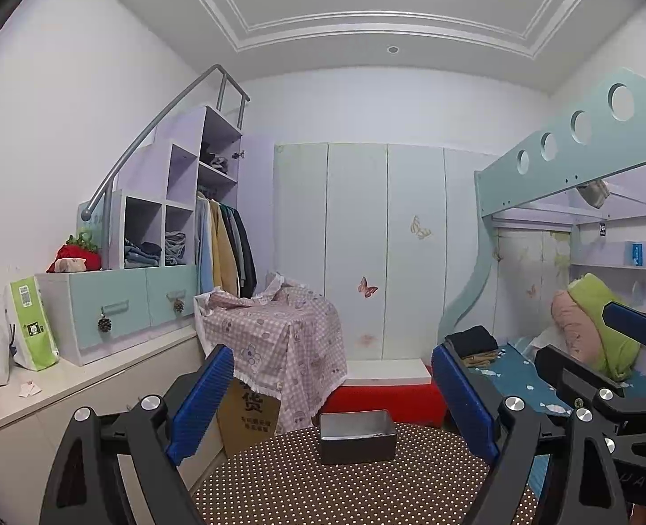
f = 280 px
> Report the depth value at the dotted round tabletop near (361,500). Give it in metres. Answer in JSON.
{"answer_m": 0.32}
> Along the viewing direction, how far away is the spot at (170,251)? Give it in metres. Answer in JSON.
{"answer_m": 1.19}
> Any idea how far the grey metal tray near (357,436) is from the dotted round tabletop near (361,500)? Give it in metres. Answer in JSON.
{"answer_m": 0.13}
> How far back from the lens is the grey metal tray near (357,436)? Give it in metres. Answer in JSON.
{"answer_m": 0.42}
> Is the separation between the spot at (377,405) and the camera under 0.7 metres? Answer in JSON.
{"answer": false}
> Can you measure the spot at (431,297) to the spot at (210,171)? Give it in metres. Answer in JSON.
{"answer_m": 1.60}
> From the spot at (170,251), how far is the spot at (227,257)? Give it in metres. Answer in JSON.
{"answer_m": 0.34}
